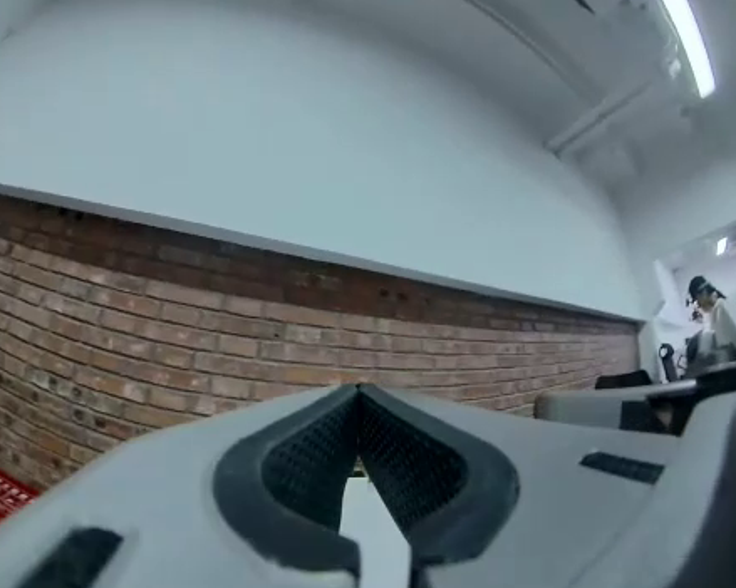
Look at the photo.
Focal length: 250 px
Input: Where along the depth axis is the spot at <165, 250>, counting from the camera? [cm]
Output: The depth is 61.2 cm.
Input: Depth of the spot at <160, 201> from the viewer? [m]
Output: It's roughly 0.516 m from the lens.
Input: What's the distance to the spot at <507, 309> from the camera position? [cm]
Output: About 115.1 cm from the camera.
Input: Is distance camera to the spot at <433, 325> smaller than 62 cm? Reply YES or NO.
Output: NO
